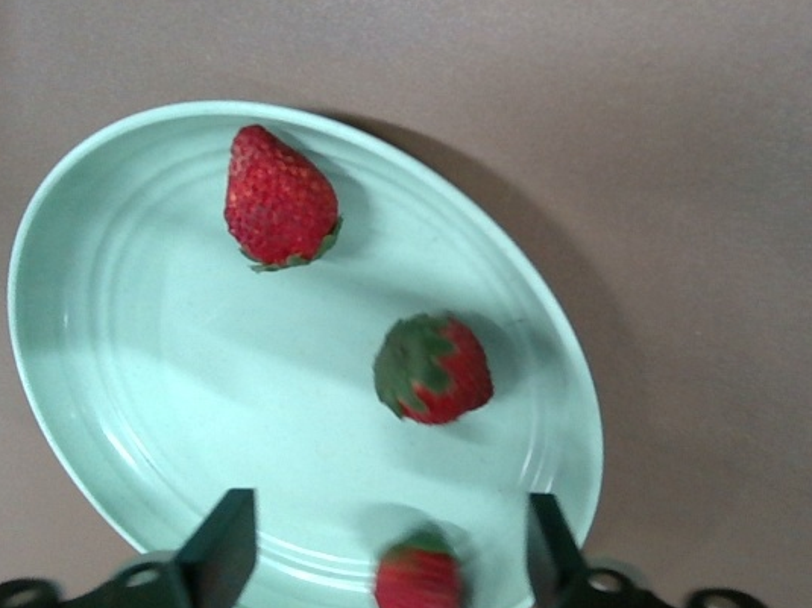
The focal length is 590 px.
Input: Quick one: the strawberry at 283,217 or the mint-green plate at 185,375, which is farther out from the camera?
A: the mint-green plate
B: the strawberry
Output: A
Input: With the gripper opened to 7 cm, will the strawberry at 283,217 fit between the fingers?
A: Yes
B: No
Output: A
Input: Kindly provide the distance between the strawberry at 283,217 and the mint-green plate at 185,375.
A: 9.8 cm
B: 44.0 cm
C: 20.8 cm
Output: A
